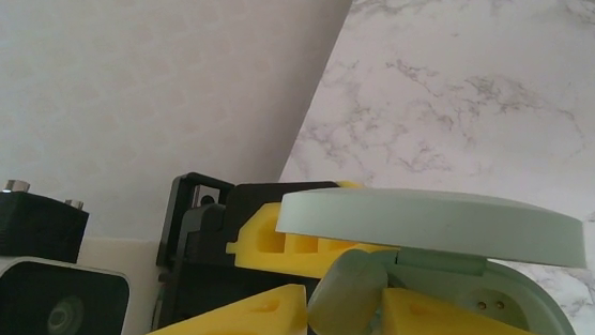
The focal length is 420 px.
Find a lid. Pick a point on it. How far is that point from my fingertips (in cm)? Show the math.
Where the fingertips would meet: at (344, 305), depth ~ 9.3 cm
Lid: at (467, 224), depth ~ 6.2 cm
Forward = object depth - fingertip depth = 6.2 - 9.3 = -3.1 cm
Right of the fingertips ~ 1.8 cm
Down from the fingertips ~ -2.4 cm
Straight-line distance = sqrt(forward**2 + right**2 + down**2) = sqrt((-3.1)**2 + 1.8**2 + (-2.4)**2) = 4.3 cm
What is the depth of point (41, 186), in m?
0.551
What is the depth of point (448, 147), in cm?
47.2
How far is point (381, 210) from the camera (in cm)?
6.8
